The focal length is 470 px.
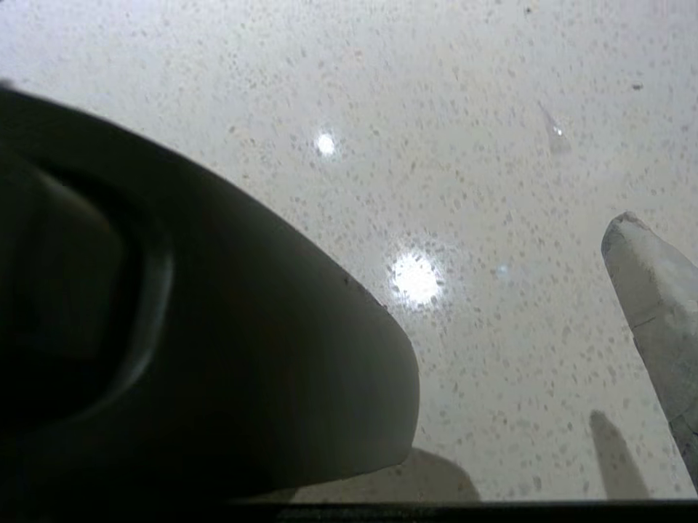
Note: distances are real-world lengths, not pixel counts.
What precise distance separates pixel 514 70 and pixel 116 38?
0.886ft

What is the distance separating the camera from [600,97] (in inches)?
9.04

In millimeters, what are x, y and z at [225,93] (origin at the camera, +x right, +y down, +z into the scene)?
(-74, -102, 289)

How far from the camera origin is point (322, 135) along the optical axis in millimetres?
262

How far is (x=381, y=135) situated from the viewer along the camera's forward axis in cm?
25.2

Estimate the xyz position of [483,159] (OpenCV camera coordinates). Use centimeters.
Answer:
(6.9, -5.2, 23.4)

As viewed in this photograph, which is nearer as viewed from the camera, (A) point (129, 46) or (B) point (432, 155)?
(B) point (432, 155)

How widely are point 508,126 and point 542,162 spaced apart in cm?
2.7

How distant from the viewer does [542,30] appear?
25.1cm

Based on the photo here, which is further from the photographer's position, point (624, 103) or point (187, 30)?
point (187, 30)

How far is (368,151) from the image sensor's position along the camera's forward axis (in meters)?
0.252

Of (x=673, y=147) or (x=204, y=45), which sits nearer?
(x=673, y=147)

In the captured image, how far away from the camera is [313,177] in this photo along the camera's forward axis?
0.256 metres

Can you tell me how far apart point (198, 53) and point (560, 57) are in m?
0.220

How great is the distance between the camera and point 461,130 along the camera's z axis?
0.242 meters

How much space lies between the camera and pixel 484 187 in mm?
228

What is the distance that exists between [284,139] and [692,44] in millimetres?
224

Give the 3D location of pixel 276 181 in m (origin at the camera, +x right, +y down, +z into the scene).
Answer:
(-0.039, -0.044, 0.262)

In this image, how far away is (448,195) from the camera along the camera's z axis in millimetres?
232

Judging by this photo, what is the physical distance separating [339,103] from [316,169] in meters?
0.042

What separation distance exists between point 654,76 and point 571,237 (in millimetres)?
102
